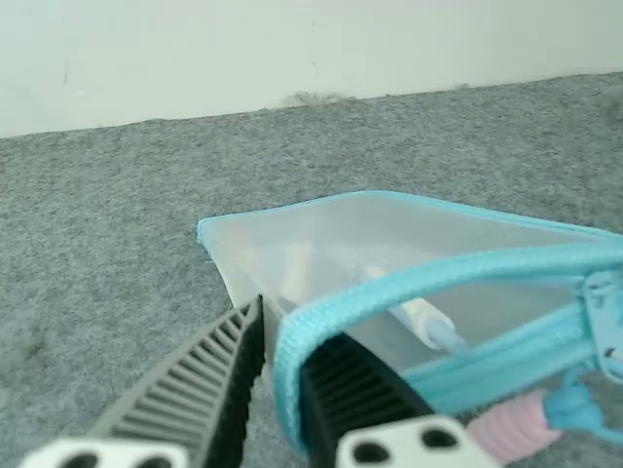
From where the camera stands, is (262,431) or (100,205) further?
(100,205)

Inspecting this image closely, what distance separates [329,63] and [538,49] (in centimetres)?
21.1

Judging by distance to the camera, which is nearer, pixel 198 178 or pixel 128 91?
pixel 198 178

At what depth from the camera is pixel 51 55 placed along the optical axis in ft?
1.307

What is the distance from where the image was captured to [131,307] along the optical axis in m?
0.268

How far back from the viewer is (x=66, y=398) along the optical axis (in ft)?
0.743

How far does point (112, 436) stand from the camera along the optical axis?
0.077m

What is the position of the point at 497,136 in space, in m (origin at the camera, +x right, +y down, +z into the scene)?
(0.165, -0.085, 0.385)

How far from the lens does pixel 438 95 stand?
44.9 cm

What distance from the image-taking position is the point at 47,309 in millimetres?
271

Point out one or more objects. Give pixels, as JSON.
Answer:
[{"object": "pouch", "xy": [389, 253]}]

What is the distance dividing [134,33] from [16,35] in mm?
103

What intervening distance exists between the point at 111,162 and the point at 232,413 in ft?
1.173

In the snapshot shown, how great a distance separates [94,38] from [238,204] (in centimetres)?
21.2

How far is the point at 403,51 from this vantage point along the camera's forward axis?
1.410 ft

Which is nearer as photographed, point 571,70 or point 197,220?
point 197,220

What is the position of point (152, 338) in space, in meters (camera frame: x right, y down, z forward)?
(-0.089, 0.059, 0.251)

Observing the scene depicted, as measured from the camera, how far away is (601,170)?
34.1 centimetres
